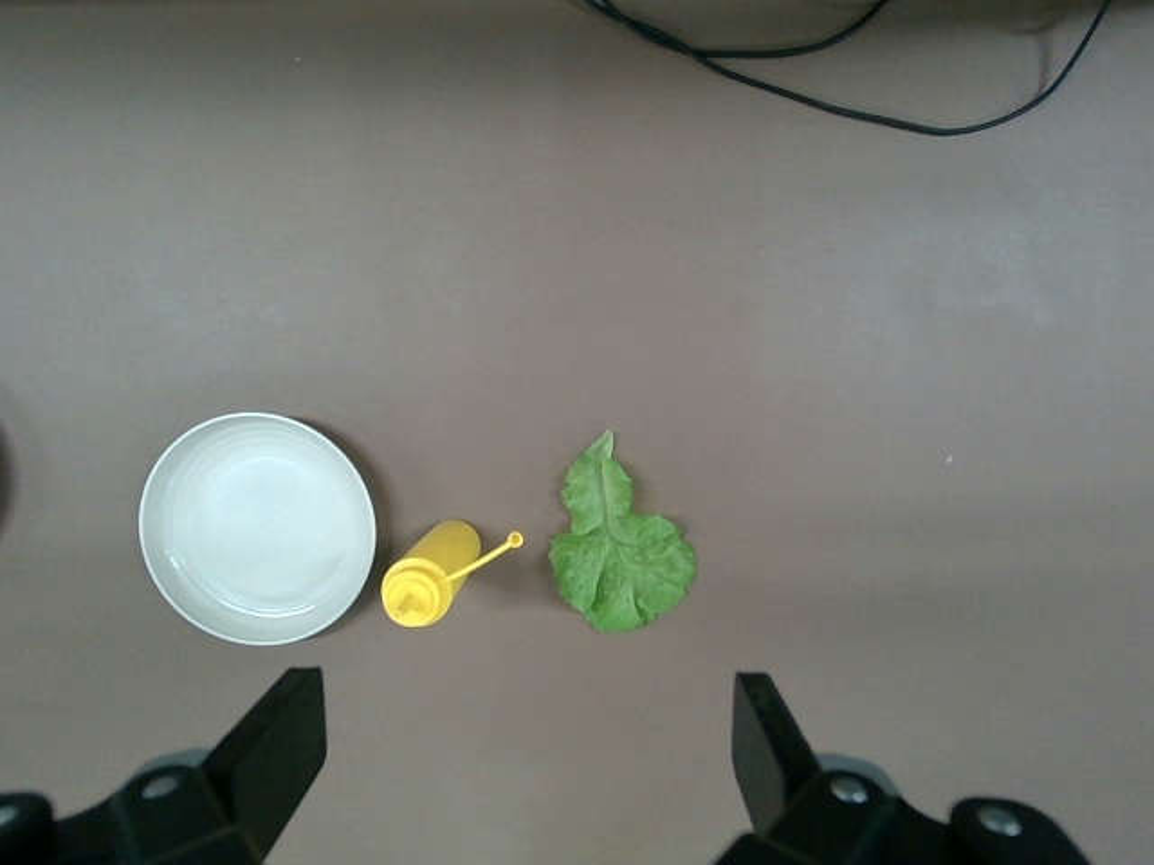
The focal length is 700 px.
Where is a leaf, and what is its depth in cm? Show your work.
Position in the image: (622, 563)
Opposite edges: (564, 481), (659, 615)
Size in the image = √((659 - 564)² + (615 - 481)²) = 164 px
Physical size ≈ 14.3 cm
Depth = focal length × physical size / size in the image = 700 × 14.3 / 164 = 61.0 cm
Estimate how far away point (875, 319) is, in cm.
59.0
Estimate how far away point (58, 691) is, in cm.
61.9
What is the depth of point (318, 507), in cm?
59.7
